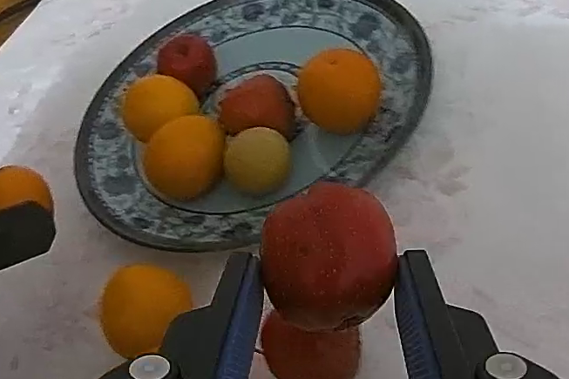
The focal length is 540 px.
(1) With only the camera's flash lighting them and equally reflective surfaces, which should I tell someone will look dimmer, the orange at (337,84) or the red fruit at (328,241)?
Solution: the orange
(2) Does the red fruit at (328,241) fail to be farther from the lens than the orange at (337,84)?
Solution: yes
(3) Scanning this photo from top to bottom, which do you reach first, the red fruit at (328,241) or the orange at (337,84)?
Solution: the orange
